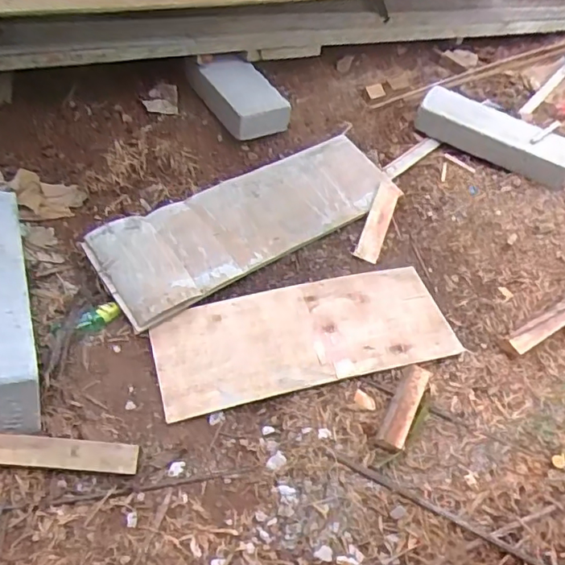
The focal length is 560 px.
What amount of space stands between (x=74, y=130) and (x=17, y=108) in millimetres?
170

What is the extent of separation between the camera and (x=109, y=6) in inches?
55.81

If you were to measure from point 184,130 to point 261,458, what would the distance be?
1.03 meters

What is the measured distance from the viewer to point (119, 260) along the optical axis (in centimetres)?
134.2

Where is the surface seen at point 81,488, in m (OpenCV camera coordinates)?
(-0.384, 0.393, 1.065)

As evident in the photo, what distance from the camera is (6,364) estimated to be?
997 mm

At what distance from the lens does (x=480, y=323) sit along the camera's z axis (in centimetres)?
140.5

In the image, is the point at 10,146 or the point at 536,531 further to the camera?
the point at 10,146

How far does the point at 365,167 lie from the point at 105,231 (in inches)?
30.72

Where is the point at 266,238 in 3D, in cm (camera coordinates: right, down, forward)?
(-4.1, -11.5, 146.6)

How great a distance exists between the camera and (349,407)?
48.56 inches

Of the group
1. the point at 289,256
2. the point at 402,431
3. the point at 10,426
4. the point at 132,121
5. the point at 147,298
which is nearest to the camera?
the point at 10,426

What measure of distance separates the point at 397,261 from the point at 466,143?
2.118 feet

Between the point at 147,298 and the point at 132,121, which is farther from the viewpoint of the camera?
the point at 132,121

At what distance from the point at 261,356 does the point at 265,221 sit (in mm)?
397

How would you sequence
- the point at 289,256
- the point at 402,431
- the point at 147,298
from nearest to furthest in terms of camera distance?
1. the point at 402,431
2. the point at 147,298
3. the point at 289,256

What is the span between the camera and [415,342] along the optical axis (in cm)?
133.8

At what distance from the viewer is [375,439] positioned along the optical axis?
1171 millimetres

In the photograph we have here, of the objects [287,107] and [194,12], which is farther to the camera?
[287,107]

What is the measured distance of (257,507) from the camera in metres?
1.07

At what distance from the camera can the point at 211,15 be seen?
5.212ft

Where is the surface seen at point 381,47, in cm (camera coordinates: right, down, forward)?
(36.7, -86.7, 205.7)

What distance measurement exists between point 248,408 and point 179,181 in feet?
2.45
